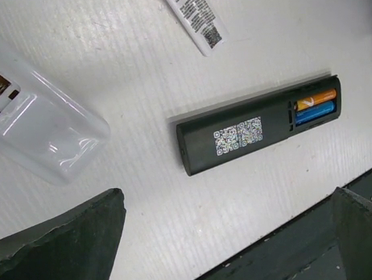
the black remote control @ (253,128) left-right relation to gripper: Right.
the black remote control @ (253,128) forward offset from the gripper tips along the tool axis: 100 mm.
